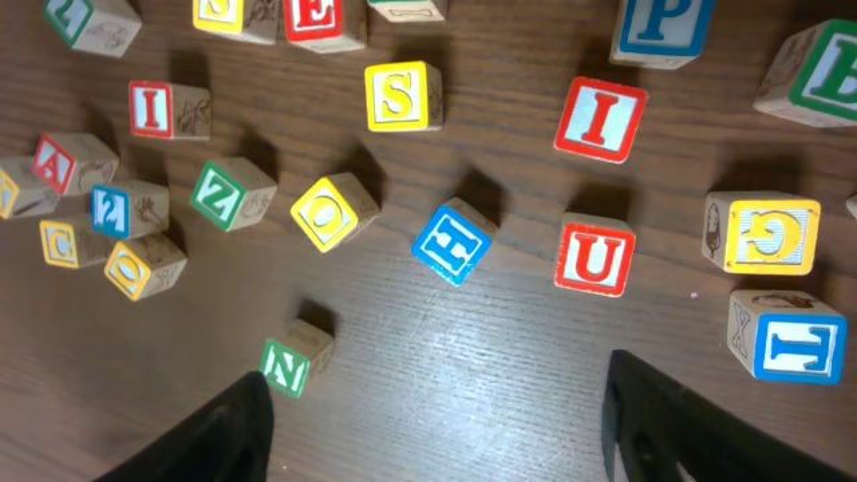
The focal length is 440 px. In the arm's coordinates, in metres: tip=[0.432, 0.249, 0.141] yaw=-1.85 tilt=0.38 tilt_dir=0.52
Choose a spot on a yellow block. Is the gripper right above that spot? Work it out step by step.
Yellow block: pixel (397, 81)
Spot straight below the gripper: (502, 260)
Gap right in the image ≈ -0.046 m
Gap up in the image ≈ 0.089 m
Image right, in the arm's axes = (cos(yaw), sin(yaw)) = (cos(-1.85), sin(-1.85)) = (-0.276, -0.961)
Image up, in the arm's axes = (-sin(yaw), cos(yaw)) = (0.961, -0.276)
Move = gap right × image right + gap up × image up = -0.046 × (-0.276, -0.961) + 0.089 × (0.961, -0.276) = (0.098, 0.020) m
New position = tip + move = (0.432, 0.249) + (0.098, 0.020) = (0.530, 0.269) m
Distance to move = √(0.098² + 0.020²) = 0.100 m
Lined up (within 0.02 m)? 0.100 ≥ 0.02, so no
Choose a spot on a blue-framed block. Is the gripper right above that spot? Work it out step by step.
Blue-framed block: pixel (450, 245)
Spot straight below the gripper: (502, 260)
Gap right in the image ≈ -0.021 m
Gap up in the image ≈ 0.013 m
Image right, in the arm's axes = (cos(yaw), sin(yaw)) = (cos(-1.85), sin(-1.85)) = (-0.276, -0.961)
Image up, in the arm's axes = (-sin(yaw), cos(yaw)) = (0.961, -0.276)
Move = gap right × image right + gap up × image up = -0.021 × (-0.276, -0.961) + 0.013 × (0.961, -0.276) = (0.018, 0.017) m
New position = tip + move = (0.432, 0.249) + (0.018, 0.017) = (0.450, 0.266) m
Distance to move = √(0.018² + 0.017²) = 0.025 m
Lined up (within 0.02 m)? 0.025 ≥ 0.02, so no
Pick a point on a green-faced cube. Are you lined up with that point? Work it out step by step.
Green-faced cube: pixel (236, 189)
Spot straight below the gripper: (502, 260)
Gap right in the image ≈ -0.140 m
Gap up in the image ≈ 0.038 m
Image right, in the arm's axes = (cos(yaw), sin(yaw)) = (cos(-1.85), sin(-1.85)) = (-0.276, -0.961)
Image up, in the arm's axes = (-sin(yaw), cos(yaw)) = (0.961, -0.276)
Move = gap right × image right + gap up × image up = -0.140 × (-0.276, -0.961) + 0.038 × (0.961, -0.276) = (0.075, 0.124) m
New position = tip + move = (0.432, 0.249) + (0.075, 0.124) = (0.507, 0.373) m
Distance to move = √(0.075² + 0.124²) = 0.145 m
Lined up (within 0.02 m)? 0.145 ≥ 0.02, so no
